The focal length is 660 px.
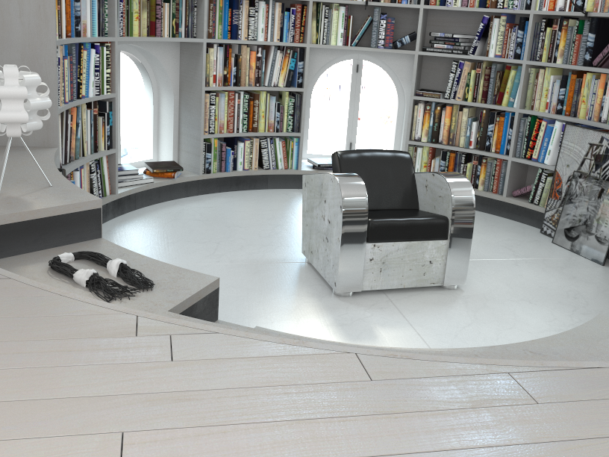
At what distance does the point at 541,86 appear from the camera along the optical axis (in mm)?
5139

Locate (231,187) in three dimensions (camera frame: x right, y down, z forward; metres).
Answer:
(-0.63, -0.36, 5.71)

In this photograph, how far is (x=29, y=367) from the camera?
1.49 m

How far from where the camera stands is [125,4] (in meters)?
4.57

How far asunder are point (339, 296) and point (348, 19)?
2.91 metres

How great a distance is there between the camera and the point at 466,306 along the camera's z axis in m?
3.72

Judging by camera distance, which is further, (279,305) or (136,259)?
(279,305)

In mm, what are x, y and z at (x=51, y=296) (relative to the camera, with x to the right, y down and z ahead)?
(-701, 189, 1838)

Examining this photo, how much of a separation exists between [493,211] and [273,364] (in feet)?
14.3

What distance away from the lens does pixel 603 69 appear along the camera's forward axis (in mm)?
4619

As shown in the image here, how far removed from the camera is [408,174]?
13.6 ft

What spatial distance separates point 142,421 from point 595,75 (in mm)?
4479

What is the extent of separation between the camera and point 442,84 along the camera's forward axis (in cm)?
586

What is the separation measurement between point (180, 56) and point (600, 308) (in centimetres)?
366

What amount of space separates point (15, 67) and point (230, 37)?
2.96 meters

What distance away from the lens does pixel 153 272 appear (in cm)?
251

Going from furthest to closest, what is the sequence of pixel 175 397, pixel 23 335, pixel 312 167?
pixel 312 167 > pixel 23 335 > pixel 175 397

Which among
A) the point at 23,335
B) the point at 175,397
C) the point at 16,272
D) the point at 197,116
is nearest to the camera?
the point at 175,397

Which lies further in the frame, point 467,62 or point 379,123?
point 379,123

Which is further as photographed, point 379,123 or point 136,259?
point 379,123

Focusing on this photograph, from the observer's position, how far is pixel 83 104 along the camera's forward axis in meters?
4.24

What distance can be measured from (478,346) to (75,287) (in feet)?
6.35

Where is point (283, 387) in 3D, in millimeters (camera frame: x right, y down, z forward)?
(-47, 351, 1479)
